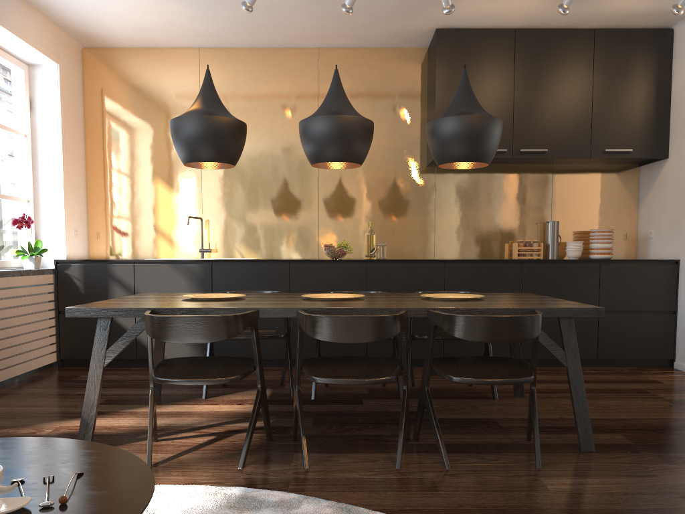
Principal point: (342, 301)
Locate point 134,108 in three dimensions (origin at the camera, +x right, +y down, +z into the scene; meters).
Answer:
(-1.89, -1.76, 5.38)

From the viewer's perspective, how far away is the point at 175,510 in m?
2.11

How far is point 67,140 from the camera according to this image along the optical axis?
16.6ft

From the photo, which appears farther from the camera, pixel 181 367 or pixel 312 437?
pixel 312 437

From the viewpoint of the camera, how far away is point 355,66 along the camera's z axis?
5.35m

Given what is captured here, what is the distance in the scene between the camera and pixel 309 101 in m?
5.37

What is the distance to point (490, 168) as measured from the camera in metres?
5.42

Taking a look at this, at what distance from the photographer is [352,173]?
213 inches

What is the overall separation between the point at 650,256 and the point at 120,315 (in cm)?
453

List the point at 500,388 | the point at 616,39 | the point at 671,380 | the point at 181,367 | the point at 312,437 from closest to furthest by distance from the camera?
the point at 181,367 < the point at 312,437 < the point at 500,388 < the point at 671,380 < the point at 616,39

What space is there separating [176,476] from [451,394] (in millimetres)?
2038

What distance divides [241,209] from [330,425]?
2837mm

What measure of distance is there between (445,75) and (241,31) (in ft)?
5.73

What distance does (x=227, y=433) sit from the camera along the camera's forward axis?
3.07m

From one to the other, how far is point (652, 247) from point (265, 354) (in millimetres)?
3497

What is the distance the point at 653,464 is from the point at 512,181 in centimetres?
336

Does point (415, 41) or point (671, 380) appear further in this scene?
point (415, 41)

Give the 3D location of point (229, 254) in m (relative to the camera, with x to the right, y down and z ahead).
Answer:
(-1.05, -0.43, 5.48)

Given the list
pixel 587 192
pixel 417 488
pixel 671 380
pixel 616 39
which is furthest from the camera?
pixel 587 192

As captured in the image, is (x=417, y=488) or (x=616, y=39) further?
(x=616, y=39)

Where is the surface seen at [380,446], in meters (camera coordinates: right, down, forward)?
(0.19, 0.70, 2.86)

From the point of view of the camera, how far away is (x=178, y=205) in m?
5.44

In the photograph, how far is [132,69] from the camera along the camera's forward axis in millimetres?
5351
